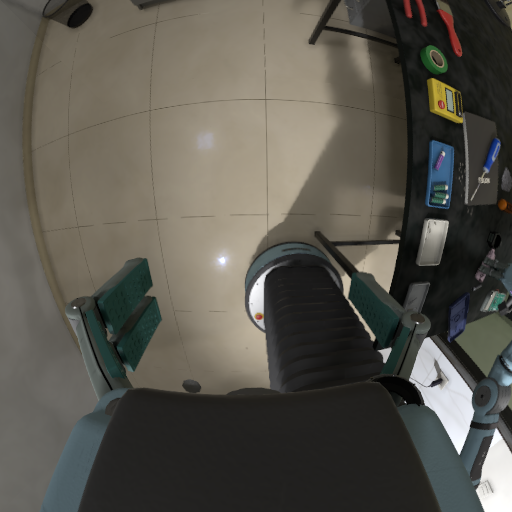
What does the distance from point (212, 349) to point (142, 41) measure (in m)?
2.04

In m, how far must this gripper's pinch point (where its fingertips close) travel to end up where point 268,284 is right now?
0.82

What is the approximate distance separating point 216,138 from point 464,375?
5.598 feet

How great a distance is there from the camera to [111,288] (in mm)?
88

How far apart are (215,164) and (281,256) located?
55.7cm

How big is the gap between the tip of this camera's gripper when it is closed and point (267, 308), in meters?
0.77

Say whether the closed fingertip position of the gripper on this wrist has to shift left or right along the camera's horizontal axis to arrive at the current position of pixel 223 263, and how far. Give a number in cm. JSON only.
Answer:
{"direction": "left", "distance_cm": 17.9}

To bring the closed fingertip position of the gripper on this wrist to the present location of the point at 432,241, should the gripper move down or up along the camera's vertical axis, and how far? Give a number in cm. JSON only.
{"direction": "up", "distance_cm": 5.0}

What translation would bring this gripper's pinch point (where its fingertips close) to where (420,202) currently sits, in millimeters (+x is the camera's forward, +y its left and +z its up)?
(218, -319, 123)

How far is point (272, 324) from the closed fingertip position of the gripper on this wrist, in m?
0.64

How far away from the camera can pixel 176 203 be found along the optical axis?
112.2 centimetres

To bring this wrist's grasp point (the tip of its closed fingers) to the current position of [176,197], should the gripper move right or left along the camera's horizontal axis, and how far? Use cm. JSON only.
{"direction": "left", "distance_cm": 41.3}

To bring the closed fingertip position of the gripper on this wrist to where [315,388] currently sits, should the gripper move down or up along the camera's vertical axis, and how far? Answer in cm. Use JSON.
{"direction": "down", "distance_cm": 26.4}

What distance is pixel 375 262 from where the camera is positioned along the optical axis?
1.28 metres

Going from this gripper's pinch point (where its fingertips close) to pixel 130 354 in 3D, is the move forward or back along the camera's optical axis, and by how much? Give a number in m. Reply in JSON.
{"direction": "back", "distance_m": 0.039}

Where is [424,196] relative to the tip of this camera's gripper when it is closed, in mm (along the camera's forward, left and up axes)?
(214, -328, 135)

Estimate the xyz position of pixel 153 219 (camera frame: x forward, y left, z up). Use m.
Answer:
(1.149, 0.562, 0.200)

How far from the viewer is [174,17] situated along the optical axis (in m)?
0.69

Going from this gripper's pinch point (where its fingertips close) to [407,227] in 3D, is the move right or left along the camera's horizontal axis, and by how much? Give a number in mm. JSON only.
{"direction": "right", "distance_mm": 294}

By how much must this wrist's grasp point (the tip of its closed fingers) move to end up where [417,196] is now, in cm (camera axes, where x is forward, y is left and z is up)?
(21.4, -30.9, 13.3)
